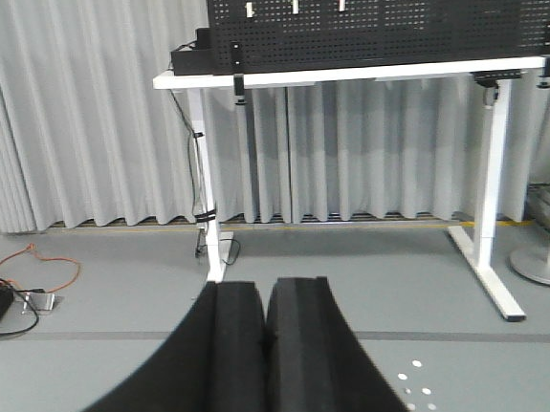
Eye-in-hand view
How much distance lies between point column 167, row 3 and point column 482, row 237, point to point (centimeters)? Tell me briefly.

~159 cm

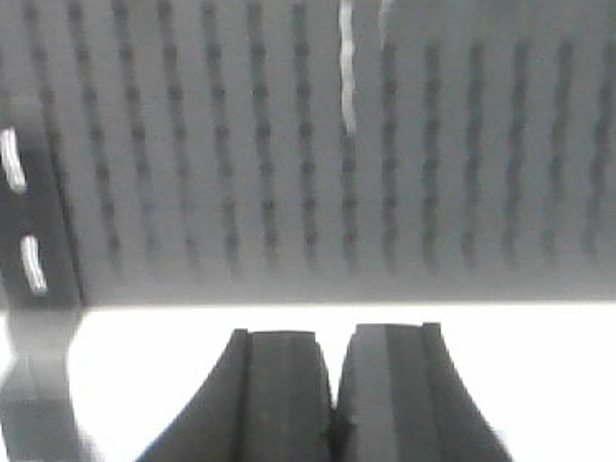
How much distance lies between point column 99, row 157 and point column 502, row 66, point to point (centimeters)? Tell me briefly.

~16 cm

